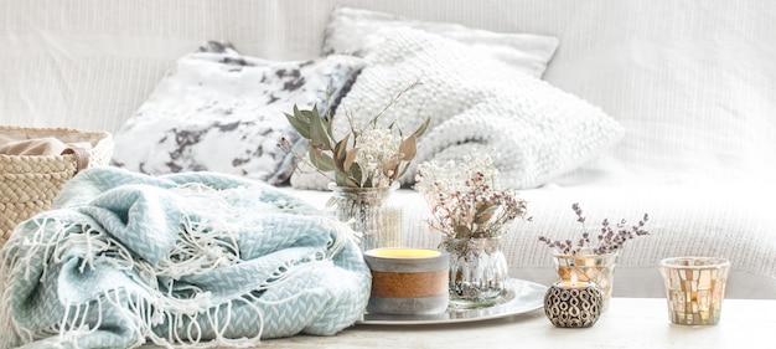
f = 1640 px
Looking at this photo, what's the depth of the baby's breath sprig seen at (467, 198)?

1.85 m, roughly.

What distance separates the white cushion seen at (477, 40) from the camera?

Roughly 3.11 m from the viewpoint.

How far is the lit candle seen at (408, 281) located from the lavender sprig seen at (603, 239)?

Best guess: 0.30 m.

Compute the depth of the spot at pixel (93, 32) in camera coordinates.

I'd estimate 3.29 m.

